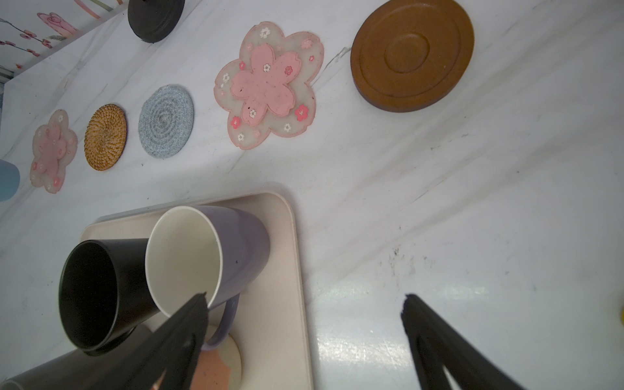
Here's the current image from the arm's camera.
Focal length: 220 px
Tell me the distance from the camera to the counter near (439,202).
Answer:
19.9 cm
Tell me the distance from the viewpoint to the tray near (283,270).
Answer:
24.1 cm
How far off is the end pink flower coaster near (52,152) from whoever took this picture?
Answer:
42.9 cm
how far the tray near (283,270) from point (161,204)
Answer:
21.0 cm
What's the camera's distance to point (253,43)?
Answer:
28.8 cm
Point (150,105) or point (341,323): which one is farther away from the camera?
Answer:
Point (150,105)
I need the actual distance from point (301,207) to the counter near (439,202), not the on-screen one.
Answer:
13.5 cm
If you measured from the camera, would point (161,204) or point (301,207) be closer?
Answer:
Point (301,207)
